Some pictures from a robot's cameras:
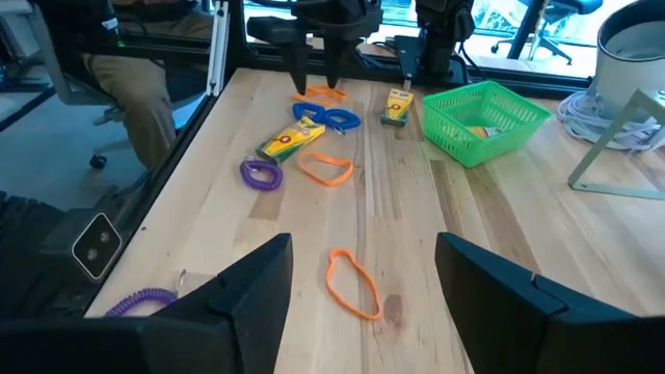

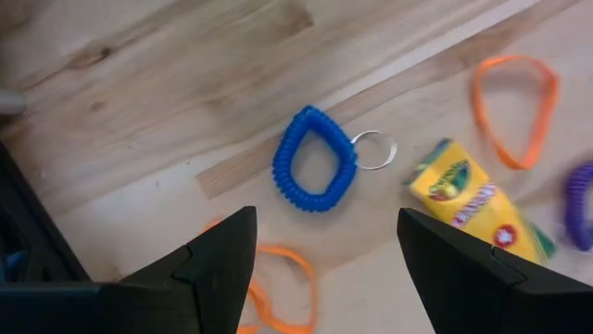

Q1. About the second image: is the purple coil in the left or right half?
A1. Right.

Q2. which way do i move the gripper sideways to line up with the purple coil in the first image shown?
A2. Left.

